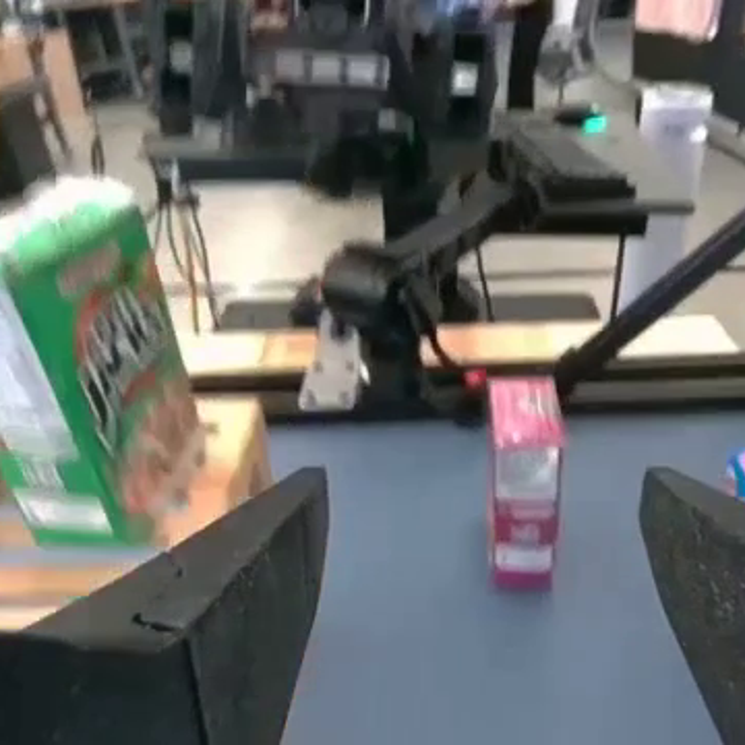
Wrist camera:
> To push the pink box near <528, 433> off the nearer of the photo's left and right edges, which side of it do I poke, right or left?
left
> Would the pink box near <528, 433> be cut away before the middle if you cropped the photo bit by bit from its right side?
yes
